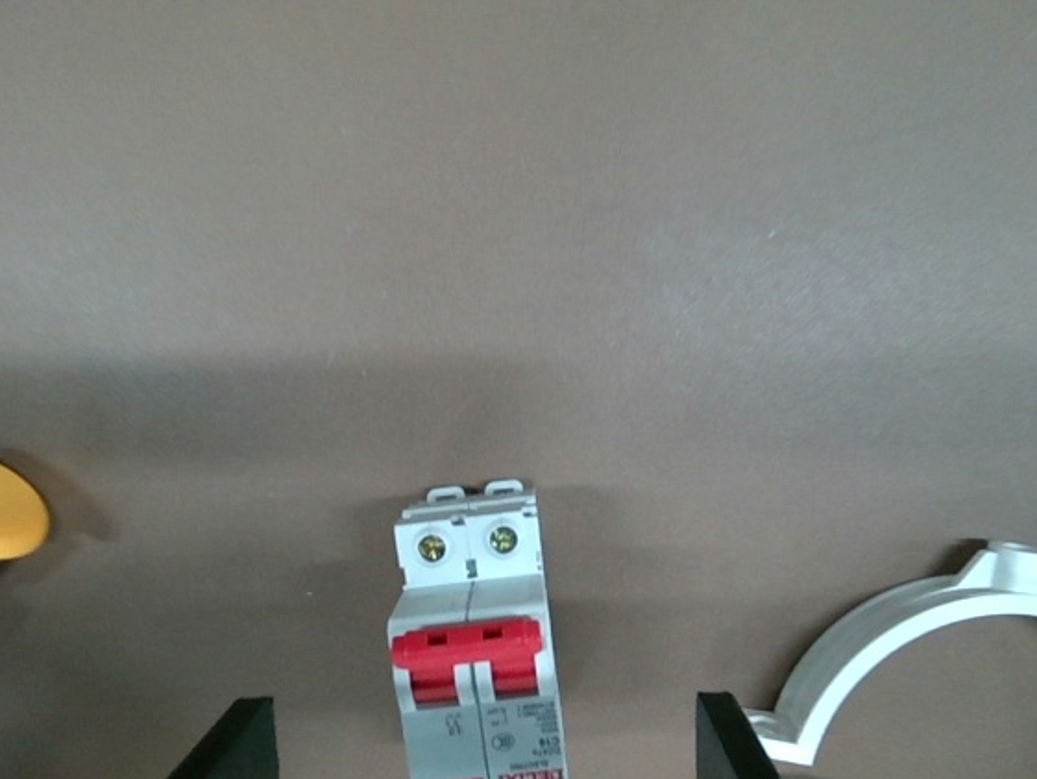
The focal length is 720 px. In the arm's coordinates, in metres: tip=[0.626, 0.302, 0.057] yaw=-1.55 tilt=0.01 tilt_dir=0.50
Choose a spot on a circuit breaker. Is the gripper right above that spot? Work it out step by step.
Circuit breaker: at (477, 648)
Spot straight below the gripper: (486, 707)
Gap right in the picture ≈ 0.000 m
Gap up in the picture ≈ 0.021 m
Picture right, in the arm's axes = (cos(yaw), sin(yaw)) = (cos(-1.55), sin(-1.55)) = (0.021, -1.000)
Picture up, in the arm's axes = (-sin(yaw), cos(yaw)) = (1.000, 0.021)
Move = gap right × picture right + gap up × picture up = 0.000 × (0.021, -1.000) + 0.021 × (1.000, 0.021) = (0.021, 0.000) m
New position = tip + move = (0.626, 0.302) + (0.021, 0.000) = (0.647, 0.302) m
Distance to move = √(0.021² + 0.000²) = 0.021 m
Lined up (within 0.02 m)? 0.021 ≥ 0.02, so no
